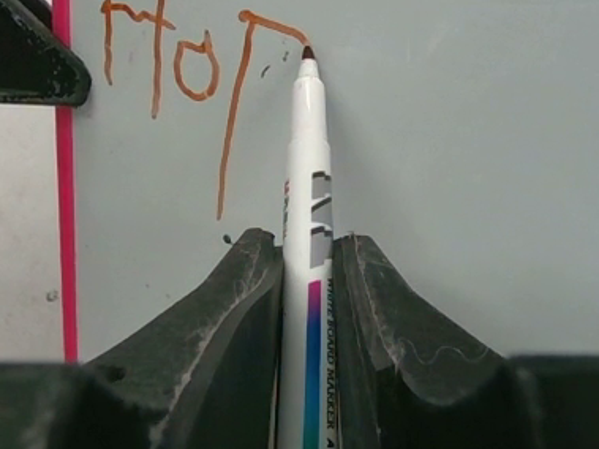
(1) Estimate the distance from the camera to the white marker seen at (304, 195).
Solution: 142 millimetres
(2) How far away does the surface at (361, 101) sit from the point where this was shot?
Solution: 179 millimetres
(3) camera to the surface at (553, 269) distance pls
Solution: 179 millimetres
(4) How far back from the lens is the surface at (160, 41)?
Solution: 197 millimetres
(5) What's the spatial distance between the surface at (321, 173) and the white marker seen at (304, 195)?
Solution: 8 millimetres
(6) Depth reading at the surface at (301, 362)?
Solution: 122 millimetres
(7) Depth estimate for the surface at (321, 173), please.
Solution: 146 millimetres
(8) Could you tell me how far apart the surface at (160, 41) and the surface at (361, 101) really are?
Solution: 63 millimetres
